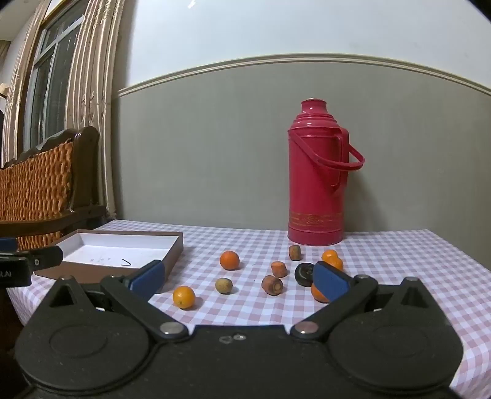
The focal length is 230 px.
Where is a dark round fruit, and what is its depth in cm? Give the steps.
Location: (303, 274)
Edges: (302, 286), (304, 262)
Apparent size = sqrt((304 - 302)**2 + (286 - 262)**2) = 24 px
Real size ~ 4.1 cm
Depth = focal length * real size / apparent size = 230 * 4.1 / 24 = 39.3 cm
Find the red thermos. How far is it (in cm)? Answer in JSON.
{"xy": [317, 172], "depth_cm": 51.2}
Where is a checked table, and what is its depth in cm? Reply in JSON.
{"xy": [399, 245], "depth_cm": 48.1}
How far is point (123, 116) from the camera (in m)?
0.83
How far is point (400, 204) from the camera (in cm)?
59.7
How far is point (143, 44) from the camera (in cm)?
77.2
